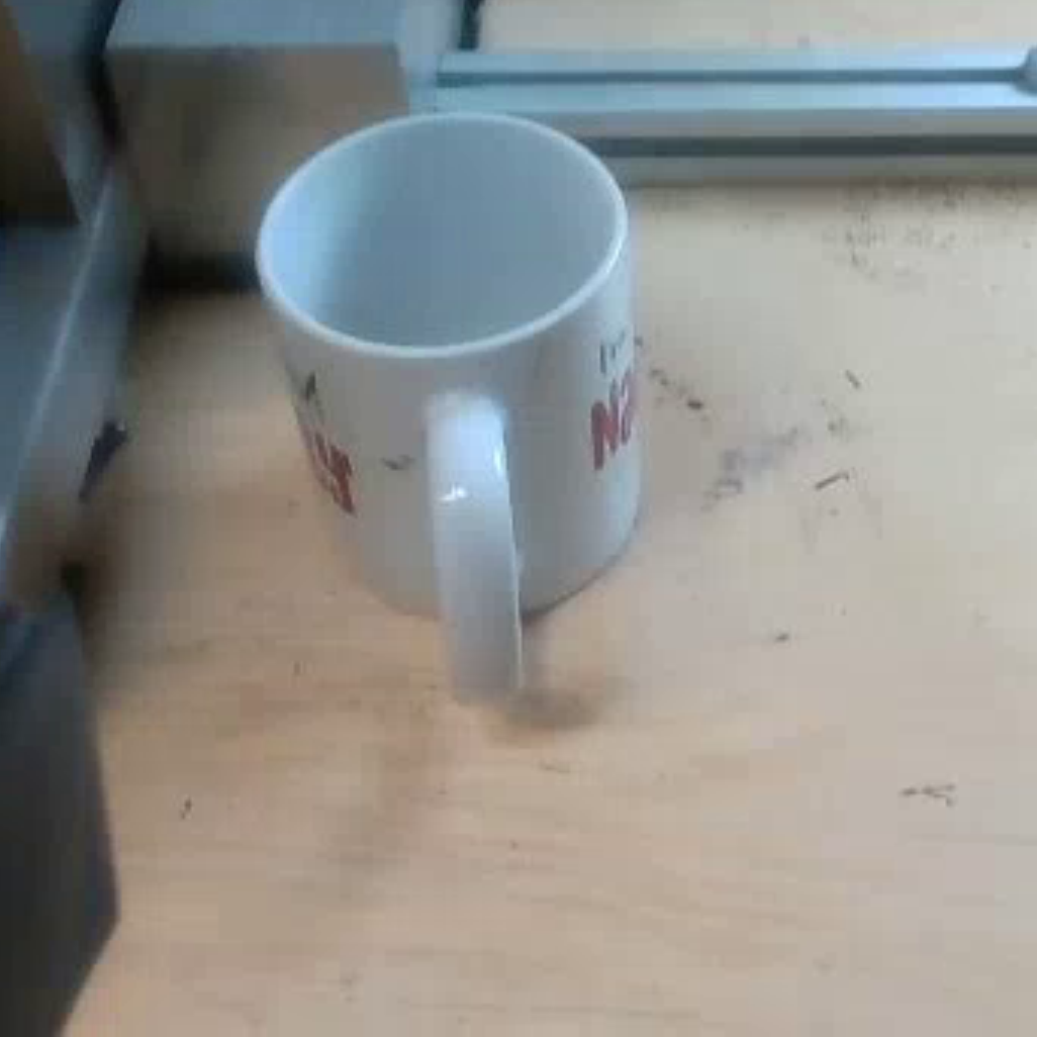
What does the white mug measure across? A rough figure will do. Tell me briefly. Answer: Close to 78 millimeters.
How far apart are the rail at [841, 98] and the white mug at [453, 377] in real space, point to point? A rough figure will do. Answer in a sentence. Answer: I'd say 211 millimeters.
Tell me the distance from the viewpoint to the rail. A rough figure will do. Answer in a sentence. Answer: The rail sits about 557 millimeters away.
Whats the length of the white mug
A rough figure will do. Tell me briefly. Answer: Around 125 millimeters long.
